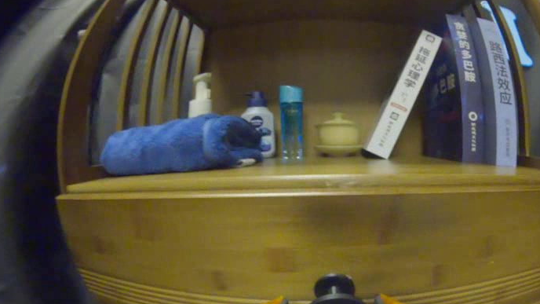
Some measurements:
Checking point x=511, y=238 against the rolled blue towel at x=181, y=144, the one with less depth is point x=511, y=238.
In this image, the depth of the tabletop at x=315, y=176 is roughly 161 millimetres.
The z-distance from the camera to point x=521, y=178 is 132 millimetres.
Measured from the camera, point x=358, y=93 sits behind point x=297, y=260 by 342 millimetres.
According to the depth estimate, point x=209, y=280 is 162 millimetres from the camera.
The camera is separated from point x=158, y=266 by 171 millimetres.
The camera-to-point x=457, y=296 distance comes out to 127 millimetres.
